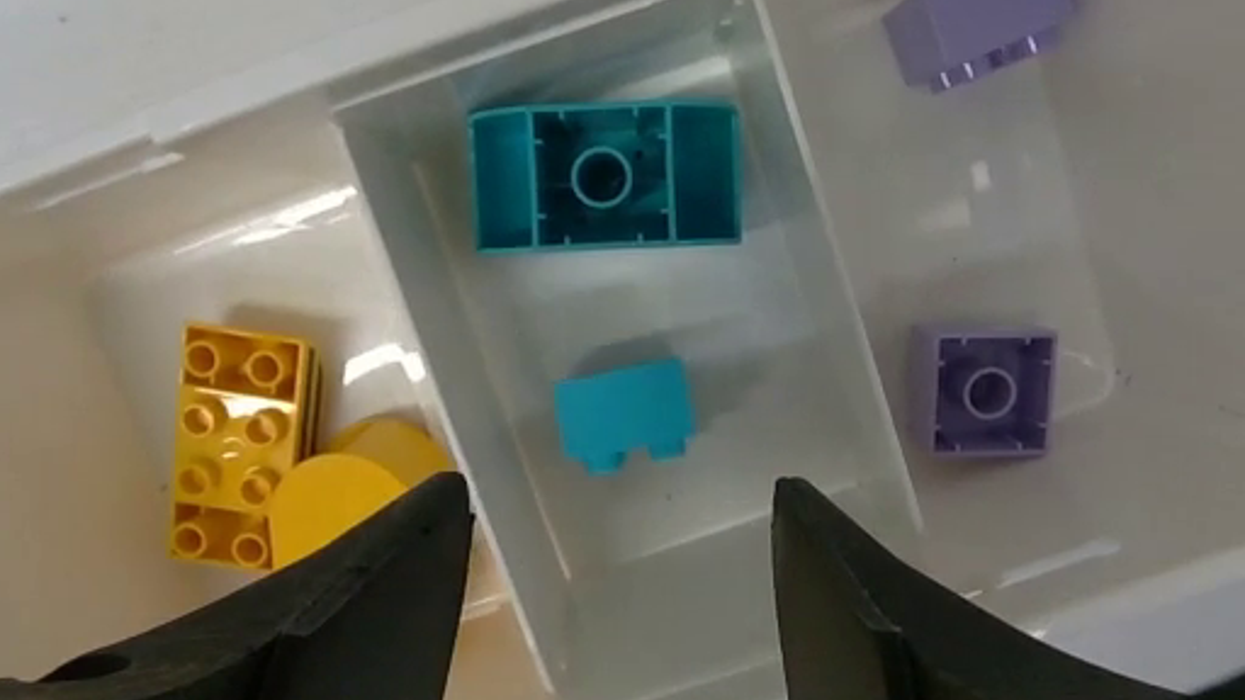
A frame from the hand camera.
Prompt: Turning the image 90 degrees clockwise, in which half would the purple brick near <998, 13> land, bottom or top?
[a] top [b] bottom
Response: [b] bottom

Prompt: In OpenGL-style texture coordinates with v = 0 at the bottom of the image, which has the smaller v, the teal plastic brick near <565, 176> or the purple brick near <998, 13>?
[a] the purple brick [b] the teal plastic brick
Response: [b] the teal plastic brick

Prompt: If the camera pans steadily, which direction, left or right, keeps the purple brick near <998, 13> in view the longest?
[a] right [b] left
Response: [a] right

